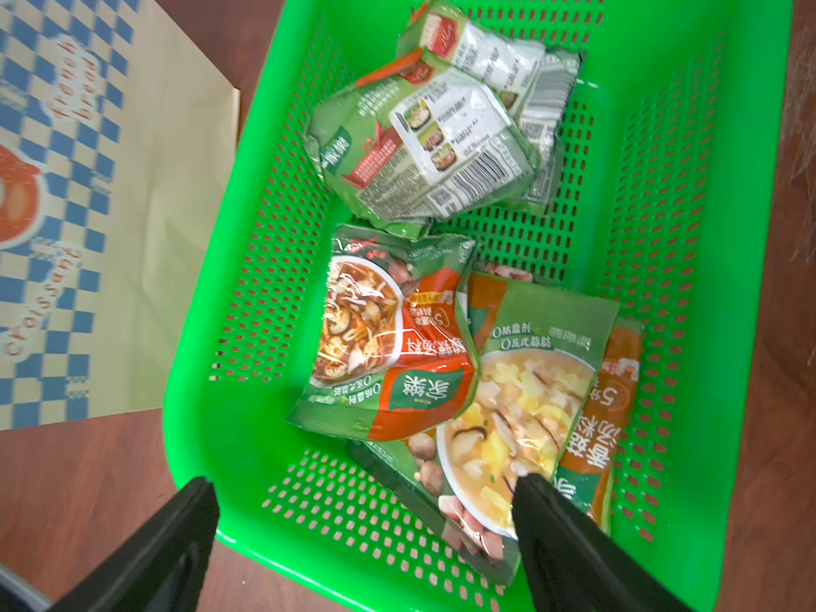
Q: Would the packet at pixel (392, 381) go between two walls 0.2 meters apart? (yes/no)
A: yes
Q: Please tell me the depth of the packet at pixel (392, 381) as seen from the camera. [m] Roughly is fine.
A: 0.22 meters
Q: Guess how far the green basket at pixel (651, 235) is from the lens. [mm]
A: 194 millimeters
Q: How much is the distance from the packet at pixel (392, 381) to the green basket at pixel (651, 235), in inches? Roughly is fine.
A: 7 inches
